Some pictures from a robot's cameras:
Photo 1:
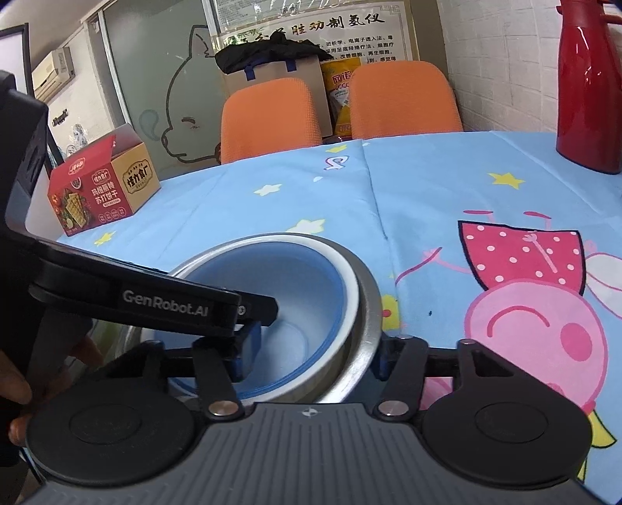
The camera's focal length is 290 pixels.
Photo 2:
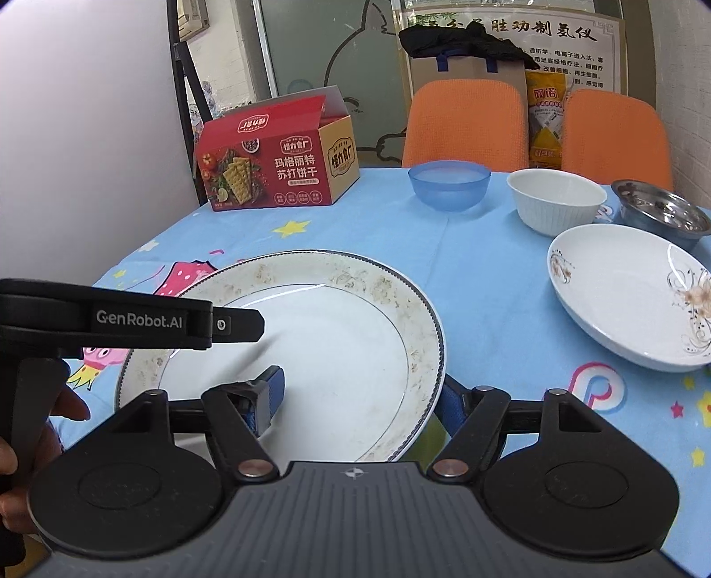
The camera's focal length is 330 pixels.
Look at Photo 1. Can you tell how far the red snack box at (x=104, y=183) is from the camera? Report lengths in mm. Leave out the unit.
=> 418
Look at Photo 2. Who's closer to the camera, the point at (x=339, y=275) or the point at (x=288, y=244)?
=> point at (x=339, y=275)
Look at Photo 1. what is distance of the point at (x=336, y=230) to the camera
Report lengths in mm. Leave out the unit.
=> 269
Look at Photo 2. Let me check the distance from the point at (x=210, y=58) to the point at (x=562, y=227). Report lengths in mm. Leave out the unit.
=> 2140
